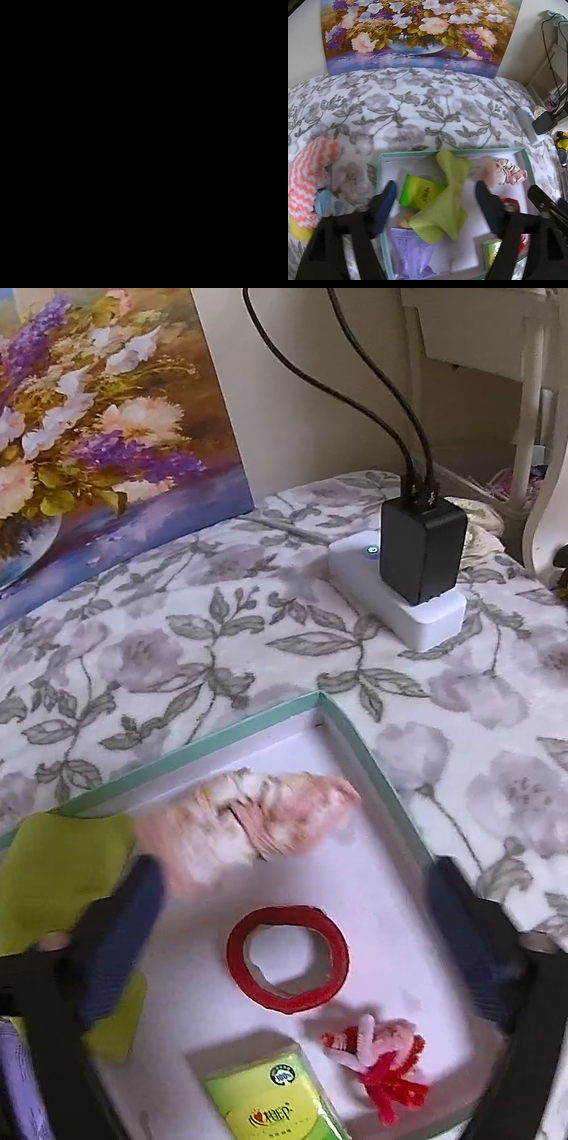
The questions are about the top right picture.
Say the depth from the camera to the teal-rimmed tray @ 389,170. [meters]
0.207
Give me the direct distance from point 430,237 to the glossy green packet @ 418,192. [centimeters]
6.8
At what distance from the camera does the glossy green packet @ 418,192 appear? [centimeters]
17.4
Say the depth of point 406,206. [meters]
0.182
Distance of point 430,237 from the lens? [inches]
5.6
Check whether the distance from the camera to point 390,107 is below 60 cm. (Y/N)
Y.
